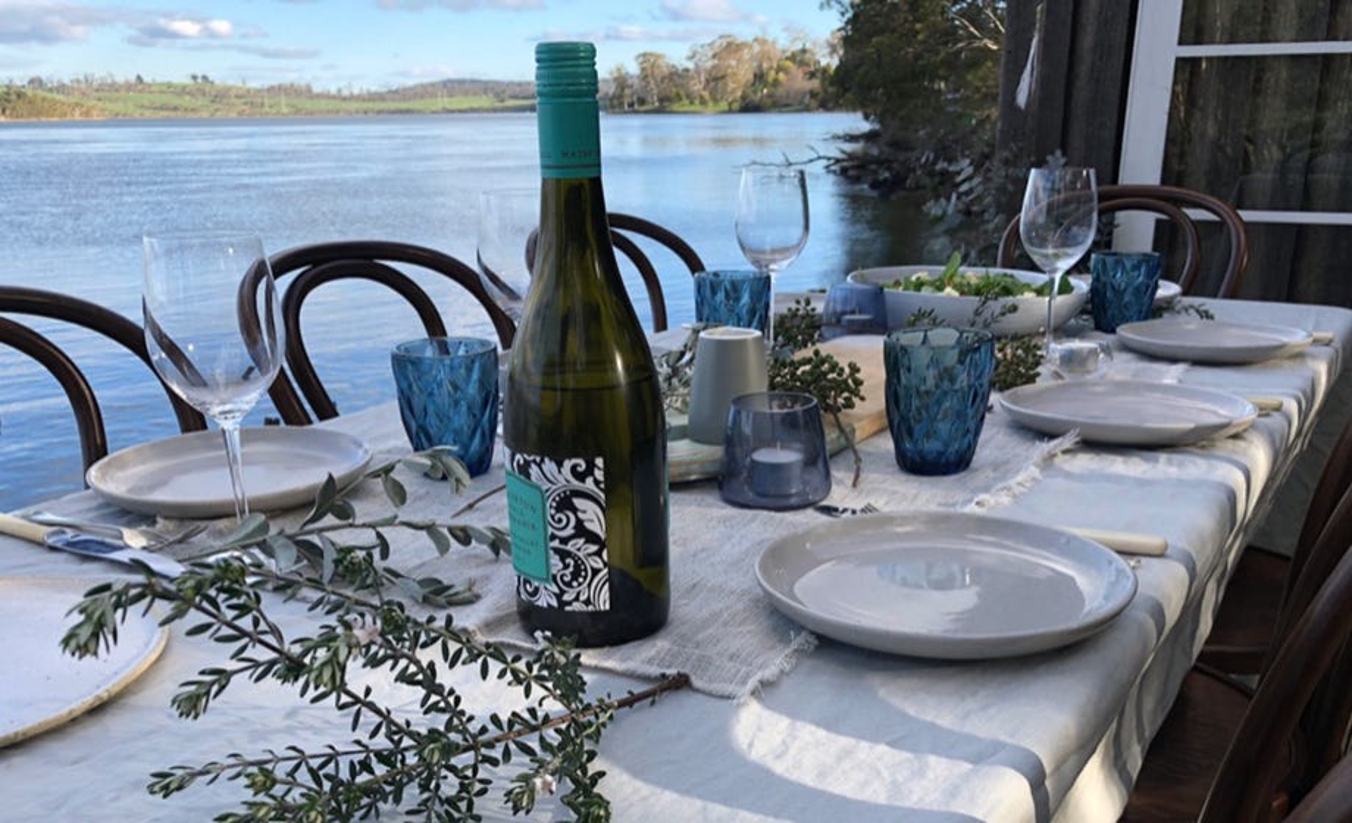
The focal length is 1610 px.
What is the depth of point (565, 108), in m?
0.82
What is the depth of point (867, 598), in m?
0.93
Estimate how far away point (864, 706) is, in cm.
81.7
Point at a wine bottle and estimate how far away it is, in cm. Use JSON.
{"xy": [582, 396], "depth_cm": 87.9}
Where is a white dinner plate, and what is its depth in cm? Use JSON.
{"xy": [947, 585], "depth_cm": 94.2}
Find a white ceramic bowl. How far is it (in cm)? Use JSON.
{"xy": [966, 306], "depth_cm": 166.9}
